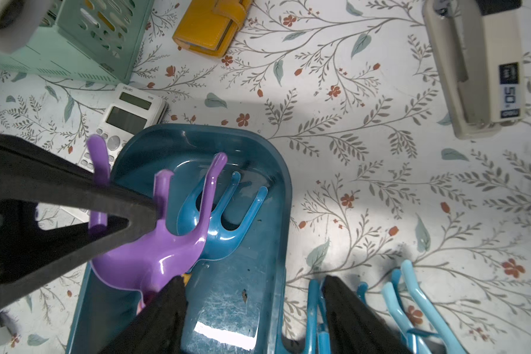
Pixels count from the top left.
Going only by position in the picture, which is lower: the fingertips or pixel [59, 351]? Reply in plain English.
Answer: Pixel [59, 351] is lower in the picture.
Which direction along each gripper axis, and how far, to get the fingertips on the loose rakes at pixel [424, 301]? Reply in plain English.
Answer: In the end effector's frame, the offset from the fingertips to the loose rakes at pixel [424, 301] is 146 millimeters to the right, 85 millimeters down and 48 millimeters forward.
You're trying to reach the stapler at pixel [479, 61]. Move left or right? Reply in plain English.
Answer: Horizontally, the stapler at pixel [479, 61] is offset from the gripper to the right.
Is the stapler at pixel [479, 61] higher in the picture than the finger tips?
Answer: Yes.
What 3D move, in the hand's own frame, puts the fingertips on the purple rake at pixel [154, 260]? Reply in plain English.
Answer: Measured from the fingertips in the gripper's frame, the purple rake at pixel [154, 260] lies 71 millimeters to the left, 23 millimeters down and 34 millimeters forward.
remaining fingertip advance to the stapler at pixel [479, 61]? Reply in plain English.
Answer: Looking down the gripper's axis, the fingertips are behind the stapler at pixel [479, 61] by 127 millimeters.
